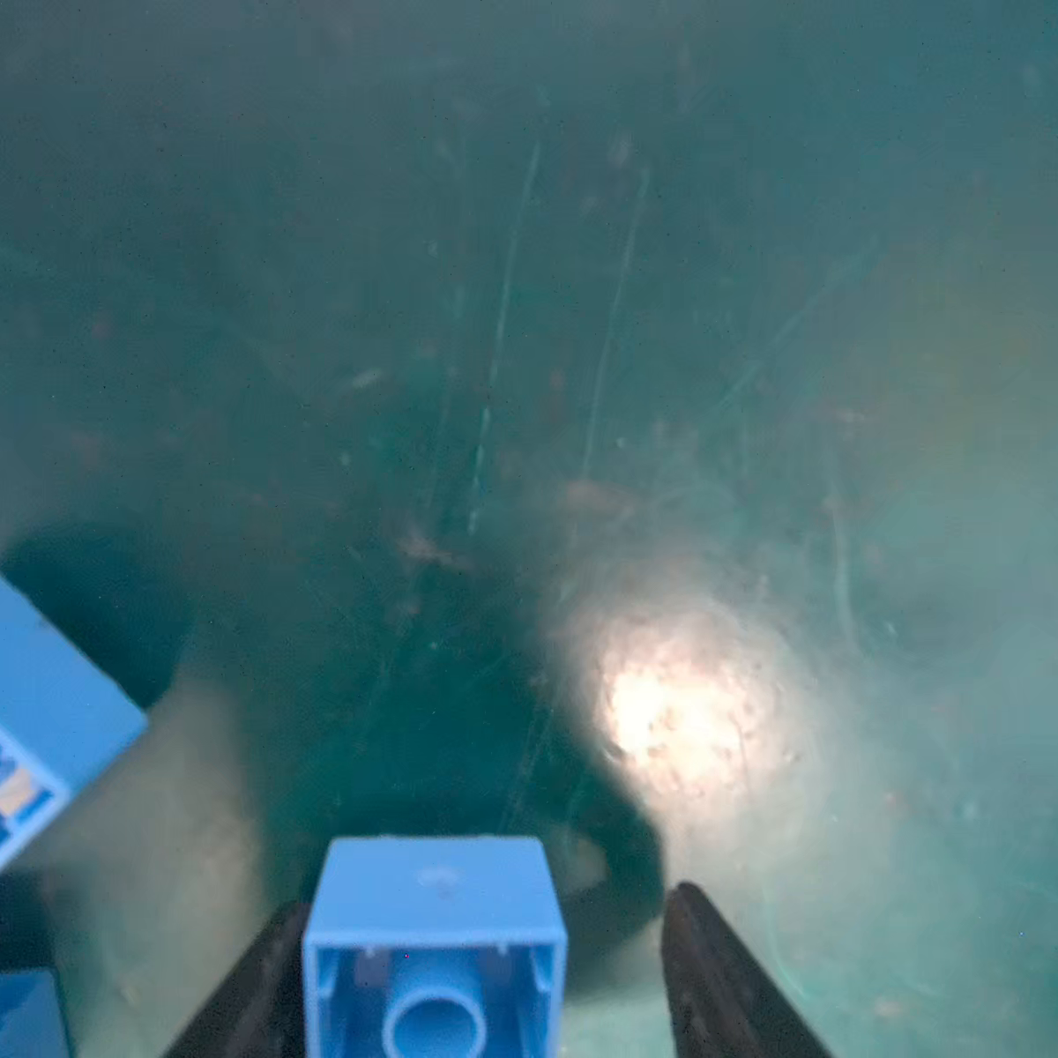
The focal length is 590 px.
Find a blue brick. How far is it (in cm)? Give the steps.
Pixel: (434, 901)
Opposite edges: (301, 947), (567, 947)
Apparent size = 567 - 301 = 266 px
Physical size ≈ 3.2 cm
Depth = focal length · physical size / apparent size = 590 · 3.2 / 266 = 7.1 cm
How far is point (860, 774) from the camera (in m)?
0.10
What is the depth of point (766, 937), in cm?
10.6
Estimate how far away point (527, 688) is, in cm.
9.3
